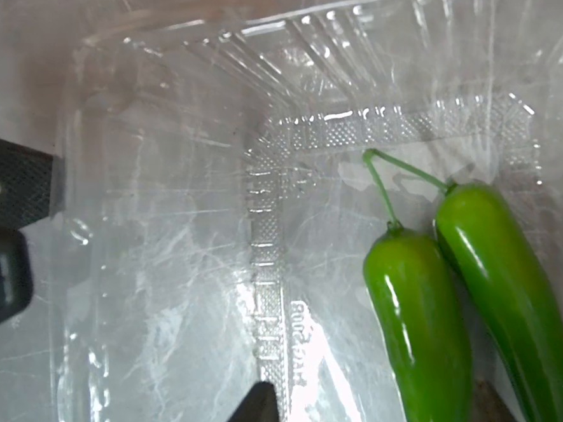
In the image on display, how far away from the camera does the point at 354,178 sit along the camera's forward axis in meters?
0.141

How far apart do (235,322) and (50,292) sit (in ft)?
0.274

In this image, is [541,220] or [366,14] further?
[366,14]

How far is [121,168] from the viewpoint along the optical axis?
18.4 cm

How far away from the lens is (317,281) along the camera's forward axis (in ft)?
0.485

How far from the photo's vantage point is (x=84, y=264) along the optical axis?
0.629ft

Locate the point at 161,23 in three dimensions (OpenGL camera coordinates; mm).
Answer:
(-46, 69, -175)

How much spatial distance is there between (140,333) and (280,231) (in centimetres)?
6.7

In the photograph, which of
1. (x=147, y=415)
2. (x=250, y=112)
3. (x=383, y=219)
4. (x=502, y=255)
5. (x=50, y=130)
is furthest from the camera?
(x=50, y=130)

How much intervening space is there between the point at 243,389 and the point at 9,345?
0.351 feet

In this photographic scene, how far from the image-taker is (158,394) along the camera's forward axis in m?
0.177

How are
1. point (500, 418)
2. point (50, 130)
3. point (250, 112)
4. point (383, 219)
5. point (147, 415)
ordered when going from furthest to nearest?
1. point (50, 130)
2. point (147, 415)
3. point (250, 112)
4. point (383, 219)
5. point (500, 418)

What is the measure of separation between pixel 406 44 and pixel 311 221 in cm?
6.4

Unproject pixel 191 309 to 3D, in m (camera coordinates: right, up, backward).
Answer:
(-0.030, -0.032, -0.170)

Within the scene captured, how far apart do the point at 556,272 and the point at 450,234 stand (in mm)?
37

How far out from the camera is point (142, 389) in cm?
18.0

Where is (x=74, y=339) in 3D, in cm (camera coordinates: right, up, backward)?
(-7.7, -4.5, -19.4)

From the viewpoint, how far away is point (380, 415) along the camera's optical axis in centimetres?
13.9

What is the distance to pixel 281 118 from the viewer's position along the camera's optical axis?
0.153 m

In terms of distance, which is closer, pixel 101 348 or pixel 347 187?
pixel 347 187

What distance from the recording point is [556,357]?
0.101 metres

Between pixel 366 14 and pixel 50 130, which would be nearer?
pixel 366 14

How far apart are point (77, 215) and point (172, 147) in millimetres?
50
